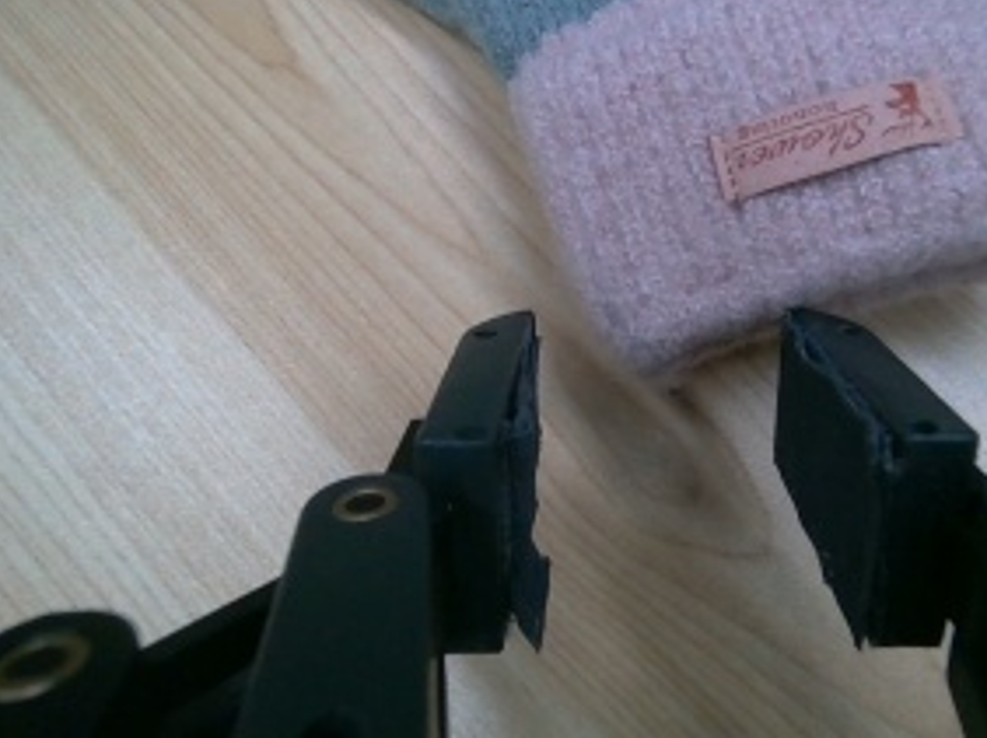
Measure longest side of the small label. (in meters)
0.030
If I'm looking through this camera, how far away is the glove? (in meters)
0.109
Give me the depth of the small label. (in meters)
0.099
